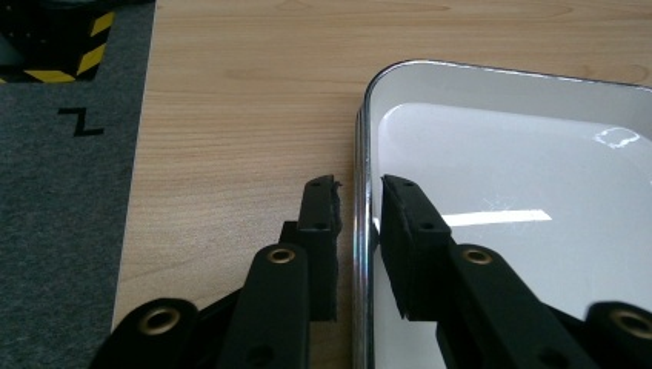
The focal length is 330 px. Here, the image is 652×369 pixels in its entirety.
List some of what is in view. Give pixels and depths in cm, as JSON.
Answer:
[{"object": "shallow metal tray", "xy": [492, 154], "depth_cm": 14.7}]

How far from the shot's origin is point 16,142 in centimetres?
83.0

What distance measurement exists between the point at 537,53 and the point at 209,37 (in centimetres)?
19.5

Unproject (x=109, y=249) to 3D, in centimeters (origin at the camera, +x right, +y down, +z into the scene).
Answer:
(-47.8, 14.3, 73.3)

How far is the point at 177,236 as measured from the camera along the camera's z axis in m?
0.121

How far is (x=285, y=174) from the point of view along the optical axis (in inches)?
5.52

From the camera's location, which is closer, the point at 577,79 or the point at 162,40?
the point at 577,79

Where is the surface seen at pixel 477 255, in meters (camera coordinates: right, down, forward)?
(0.032, 0.015, 0.070)

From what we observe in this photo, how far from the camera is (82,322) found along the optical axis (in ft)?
2.170

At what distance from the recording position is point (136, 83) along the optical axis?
970 millimetres

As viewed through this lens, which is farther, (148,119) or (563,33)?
(563,33)

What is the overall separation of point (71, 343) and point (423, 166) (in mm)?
800

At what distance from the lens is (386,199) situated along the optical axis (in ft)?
0.310

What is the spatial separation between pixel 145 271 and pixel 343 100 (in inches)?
4.45

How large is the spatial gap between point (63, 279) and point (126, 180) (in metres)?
0.248

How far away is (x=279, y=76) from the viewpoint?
6.63 inches

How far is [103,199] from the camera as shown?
0.785 metres

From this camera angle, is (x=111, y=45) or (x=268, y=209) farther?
(x=111, y=45)
